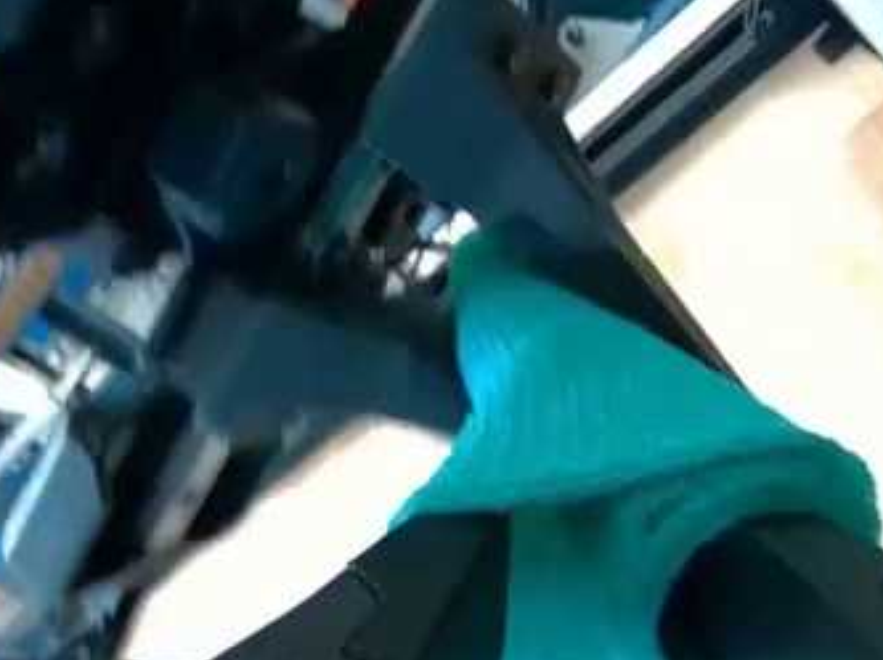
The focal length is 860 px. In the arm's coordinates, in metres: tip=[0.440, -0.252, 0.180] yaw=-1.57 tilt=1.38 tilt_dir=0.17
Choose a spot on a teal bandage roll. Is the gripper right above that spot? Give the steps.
Teal bandage roll: at (624, 446)
Spot straight below the gripper: (599, 495)
Gap right in the image ≈ 0.012 m
Gap up in the image ≈ -0.009 m (measured in the arm's xy plane; from this camera angle, the point appears above the landing spot)
Image right, in the arm's axes = (cos(yaw), sin(yaw)) = (cos(-1.57), sin(-1.57)) = (0.001, -1.000)
Image up, in the arm's axes = (-sin(yaw), cos(yaw)) = (1.000, 0.001)
Move = gap right × image right + gap up × image up = 0.012 × (0.001, -1.000) + (-0.009) × (1.000, 0.001) = (-0.009, -0.012) m
Goal = tip + move = (0.440, -0.252) + (-0.009, -0.012) = (0.431, -0.264) m
Distance to move = √((-0.009)² + (-0.012)²) = 0.015 m
Lined up (within 0.02 m)? 0.015 < 0.02, so yes
